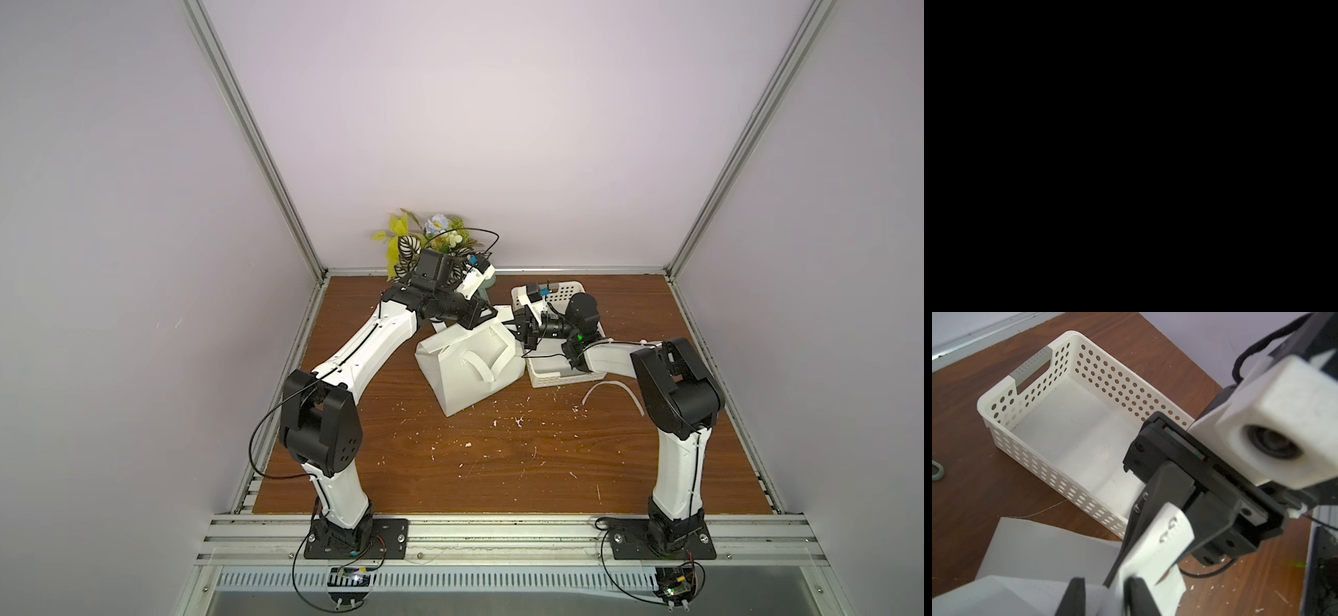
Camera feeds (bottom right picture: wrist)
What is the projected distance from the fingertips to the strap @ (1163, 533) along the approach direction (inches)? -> 0.3 inches
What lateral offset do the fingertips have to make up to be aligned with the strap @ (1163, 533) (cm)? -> 2.4 centimeters to the right
